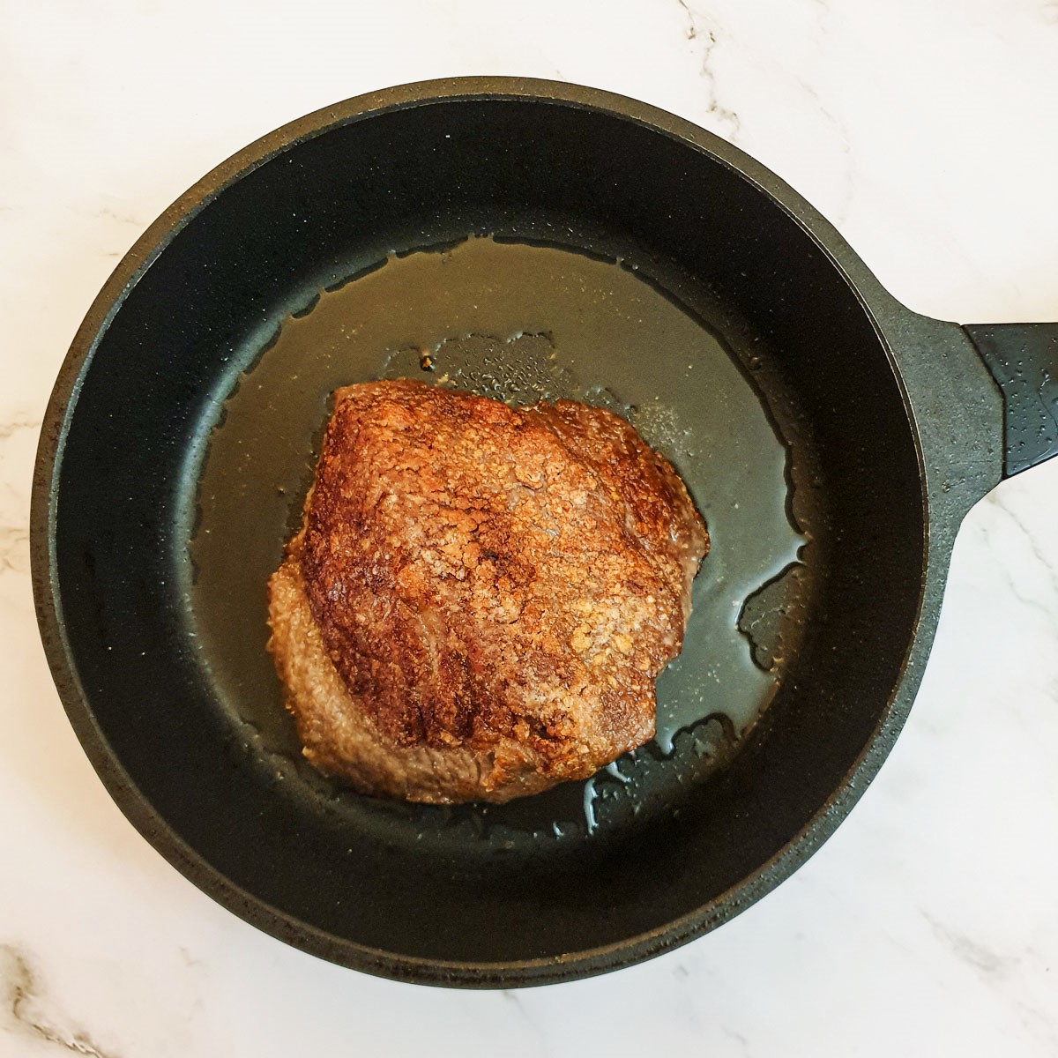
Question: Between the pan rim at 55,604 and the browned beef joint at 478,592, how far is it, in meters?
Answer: 0.123 m

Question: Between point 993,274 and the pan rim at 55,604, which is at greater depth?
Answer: point 993,274

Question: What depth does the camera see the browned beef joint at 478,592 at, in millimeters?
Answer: 336 mm

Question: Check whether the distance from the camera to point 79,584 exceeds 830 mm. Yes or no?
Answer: no

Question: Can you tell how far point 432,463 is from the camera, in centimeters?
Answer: 34.3 cm

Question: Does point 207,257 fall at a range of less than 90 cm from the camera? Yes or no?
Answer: yes

